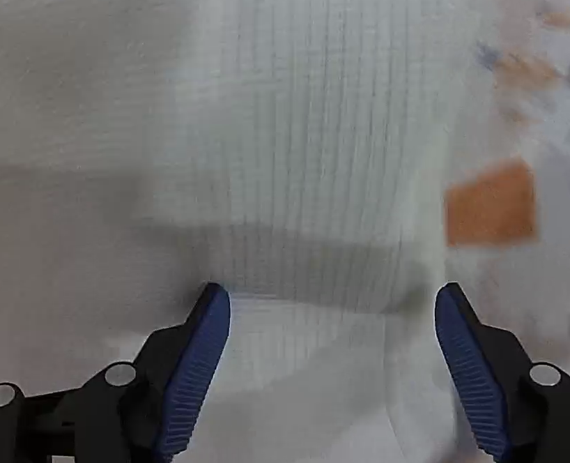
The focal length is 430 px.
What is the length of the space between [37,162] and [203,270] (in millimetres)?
52

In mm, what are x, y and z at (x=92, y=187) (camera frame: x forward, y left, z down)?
(97, 47, -10)

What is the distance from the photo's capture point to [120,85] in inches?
3.39

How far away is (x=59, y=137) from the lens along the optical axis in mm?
89

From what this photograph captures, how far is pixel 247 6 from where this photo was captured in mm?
80

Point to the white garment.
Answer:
(164, 125)

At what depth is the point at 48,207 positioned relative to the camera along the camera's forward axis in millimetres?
97

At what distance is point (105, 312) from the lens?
114 mm

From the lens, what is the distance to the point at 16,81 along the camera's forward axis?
7.9 centimetres

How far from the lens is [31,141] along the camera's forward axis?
8.8 cm

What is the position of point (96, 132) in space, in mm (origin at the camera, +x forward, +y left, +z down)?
(90, 44, -22)

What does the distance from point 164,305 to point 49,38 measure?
76mm

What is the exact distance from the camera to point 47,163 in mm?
91
